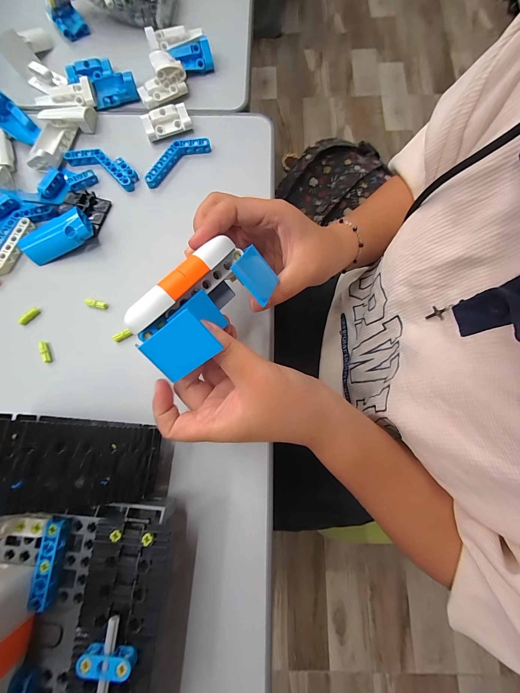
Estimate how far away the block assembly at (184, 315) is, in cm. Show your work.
Edge pixels: (145, 357), (261, 255)
Actual size ~ 9.8 cm
Size in pixels = sqrt((261 - 145)**2 + (357 - 255)**2) = 154 px
Focal length ~ 300 px
Depth = focal length * actual size / size in pixels = 300 * 9.8 / 154 = 19.1 cm
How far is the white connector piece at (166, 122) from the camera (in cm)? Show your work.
Edge pixels: (144, 129), (188, 114)
Actual size ~ 5.2 cm
Size in pixels = sqrt((188 - 144)**2 + (129 - 114)**2) = 46 px
Depth = focal length * actual size / size in pixels = 300 * 5.2 / 46 = 33.9 cm
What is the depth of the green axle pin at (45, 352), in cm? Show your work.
Edge pixels: (42, 340), (48, 364)
Actual size ~ 2.2 cm
Size in pixels = sqrt((48 - 42)**2 + (364 - 340)**2) = 25 px
Depth = focal length * actual size / size in pixels = 300 * 2.2 / 25 = 26.4 cm
